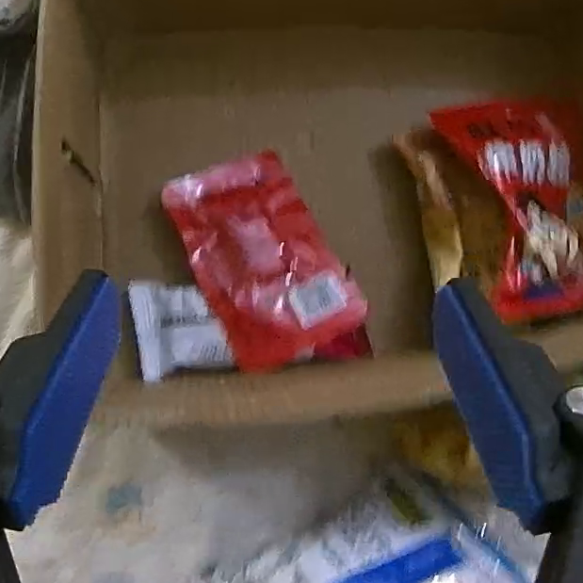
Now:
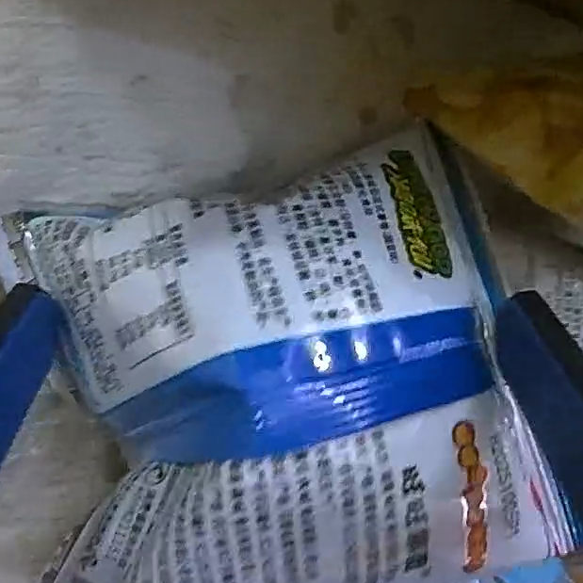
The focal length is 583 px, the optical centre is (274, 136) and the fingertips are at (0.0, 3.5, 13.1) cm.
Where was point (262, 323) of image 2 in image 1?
[338, 572]
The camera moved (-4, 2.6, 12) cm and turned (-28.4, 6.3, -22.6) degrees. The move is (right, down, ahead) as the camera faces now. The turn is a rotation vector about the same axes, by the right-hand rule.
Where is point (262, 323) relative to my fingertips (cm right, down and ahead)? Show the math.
Match in image 1: (338, 572)
Lens distortion: too large to triangulate
Estimated depth ≈ 8.7 cm
Right of the camera = (x - centre x) × depth / focal length = (262 - 274) × 8.7 / 583 = -0.2 cm
Down from the camera = (y - centre y) × depth / focal length = (323 - 136) × 8.7 / 583 = 2.8 cm
From the fingertips = (right, down, depth) - fingertips = (-0.2, 2.8, 8.7) - (0.0, 3.5, 13.1) = (-0.2, -0.7, -4.4) cm
Between the fingers? maybe
